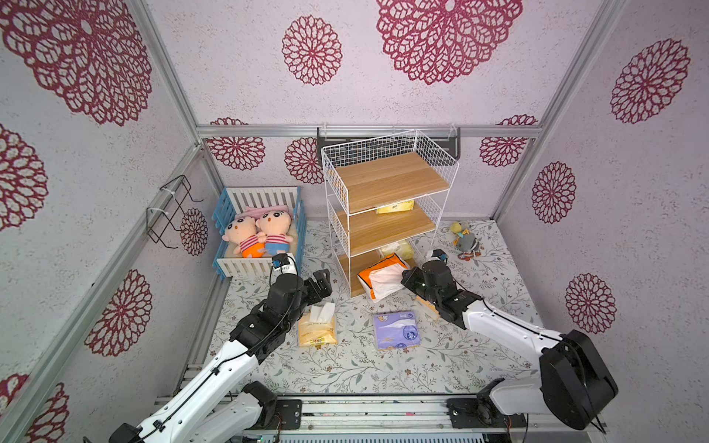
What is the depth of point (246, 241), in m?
1.01
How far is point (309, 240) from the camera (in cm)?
118.0
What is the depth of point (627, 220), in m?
0.68
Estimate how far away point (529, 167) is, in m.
1.04
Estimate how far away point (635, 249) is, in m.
0.67
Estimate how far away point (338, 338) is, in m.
0.89
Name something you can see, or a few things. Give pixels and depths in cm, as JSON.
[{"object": "small grey yellow plush toy", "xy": [466, 241], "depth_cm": 108.6}, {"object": "plush doll orange shorts", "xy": [243, 232], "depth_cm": 102.0}]
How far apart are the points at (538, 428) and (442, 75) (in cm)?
103.6
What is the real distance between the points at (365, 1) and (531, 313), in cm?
107.5
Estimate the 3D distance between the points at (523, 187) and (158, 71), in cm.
130.2
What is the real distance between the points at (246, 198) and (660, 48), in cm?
122.5
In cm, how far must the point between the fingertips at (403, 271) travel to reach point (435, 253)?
12.7
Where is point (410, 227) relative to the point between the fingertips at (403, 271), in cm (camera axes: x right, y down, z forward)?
2.0, -14.1, -1.7
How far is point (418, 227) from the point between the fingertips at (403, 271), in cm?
14.7
